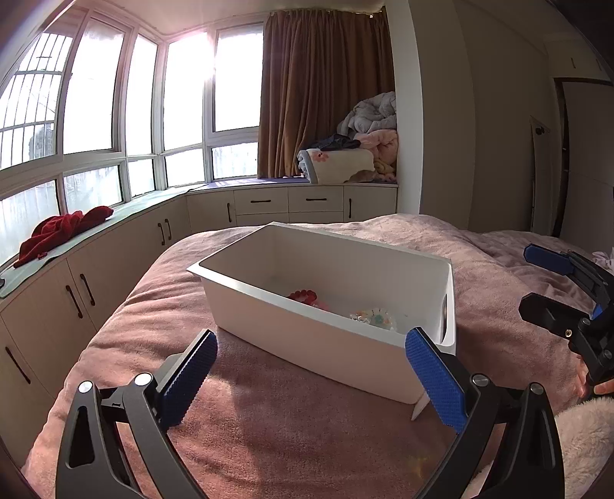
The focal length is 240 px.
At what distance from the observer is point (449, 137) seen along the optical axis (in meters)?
1.004

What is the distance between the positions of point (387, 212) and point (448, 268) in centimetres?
135.6

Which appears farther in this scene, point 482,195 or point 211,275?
point 482,195

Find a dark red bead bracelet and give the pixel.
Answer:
[303, 296]

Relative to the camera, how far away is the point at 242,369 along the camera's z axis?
0.821ft

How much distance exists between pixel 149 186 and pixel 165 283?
6.713ft

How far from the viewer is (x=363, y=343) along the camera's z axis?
0.183m

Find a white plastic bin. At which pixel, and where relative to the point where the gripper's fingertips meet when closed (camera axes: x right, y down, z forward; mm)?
[307,346], offset (-3, 45, 94)

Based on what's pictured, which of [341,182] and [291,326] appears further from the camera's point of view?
[341,182]

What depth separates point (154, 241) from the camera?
3.492 feet

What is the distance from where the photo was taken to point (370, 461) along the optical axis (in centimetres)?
15.0

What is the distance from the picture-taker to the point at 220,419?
7.43 inches

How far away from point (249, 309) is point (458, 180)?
1382 mm

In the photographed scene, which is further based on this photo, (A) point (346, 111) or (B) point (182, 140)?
(B) point (182, 140)

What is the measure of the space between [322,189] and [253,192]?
448mm

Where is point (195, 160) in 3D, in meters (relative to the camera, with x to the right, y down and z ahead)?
(-1.091, -1.004, 1.908)

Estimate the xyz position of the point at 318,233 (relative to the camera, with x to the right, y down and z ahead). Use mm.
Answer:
(12, -47, 349)

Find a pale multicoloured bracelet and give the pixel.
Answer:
(373,319)

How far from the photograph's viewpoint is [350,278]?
35.3cm

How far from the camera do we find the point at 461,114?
0.932 m
